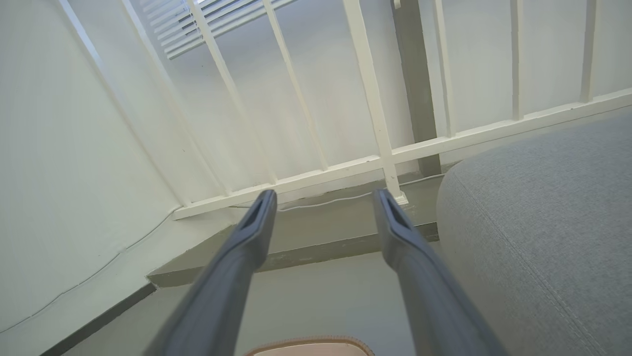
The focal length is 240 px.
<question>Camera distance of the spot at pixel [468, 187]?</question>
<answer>416 mm.</answer>
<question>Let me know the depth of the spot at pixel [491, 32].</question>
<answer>800 mm.</answer>
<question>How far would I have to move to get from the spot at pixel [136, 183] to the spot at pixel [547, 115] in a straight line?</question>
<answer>1373 mm.</answer>
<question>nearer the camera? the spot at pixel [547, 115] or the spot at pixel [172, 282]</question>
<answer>The spot at pixel [547, 115].</answer>
